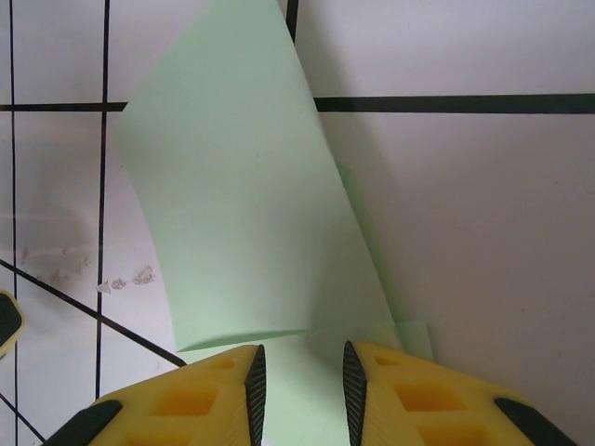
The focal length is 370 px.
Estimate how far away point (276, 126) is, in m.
0.114
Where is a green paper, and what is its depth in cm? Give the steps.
Location: (263, 255)
Opposite edges: (191, 26), (284, 331)
Span in pixels = sqrt((284 - 191)**2 + (331 - 26)**2) = 319 px
Physical span ~ 11.1 cm
Distance = focal length * physical span / span in pixels = 370 * 11.1 / 319 = 12.9 cm
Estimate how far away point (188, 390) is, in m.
0.071
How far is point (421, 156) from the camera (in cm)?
9.0
